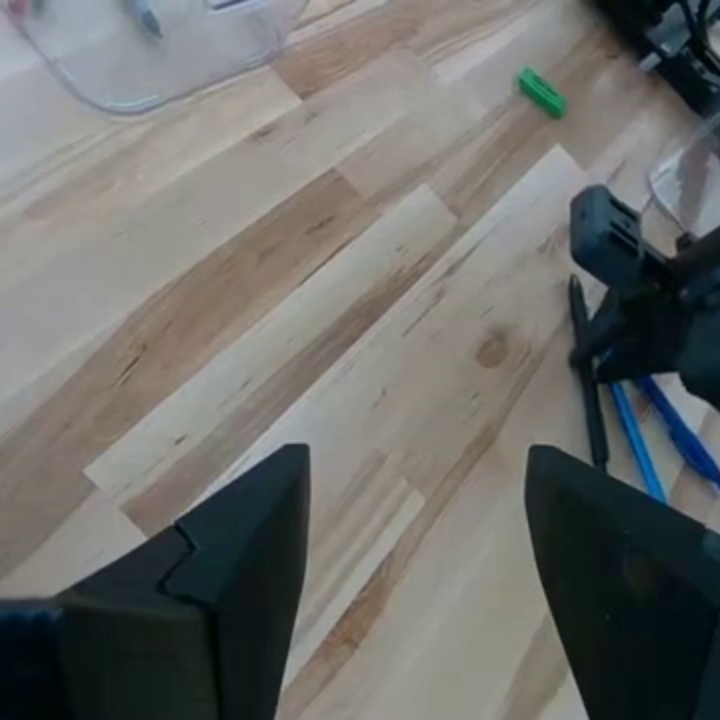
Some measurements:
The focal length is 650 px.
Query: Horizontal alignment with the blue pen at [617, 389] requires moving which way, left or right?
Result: right
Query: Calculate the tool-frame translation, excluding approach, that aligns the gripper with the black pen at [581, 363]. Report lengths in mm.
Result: right: 128 millimeters / down: 90 millimeters
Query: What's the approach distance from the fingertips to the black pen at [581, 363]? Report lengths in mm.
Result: 310 millimeters
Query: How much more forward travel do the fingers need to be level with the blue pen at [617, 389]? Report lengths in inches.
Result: 12.3 inches
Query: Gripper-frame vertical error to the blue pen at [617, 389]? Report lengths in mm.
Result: down: 110 millimeters
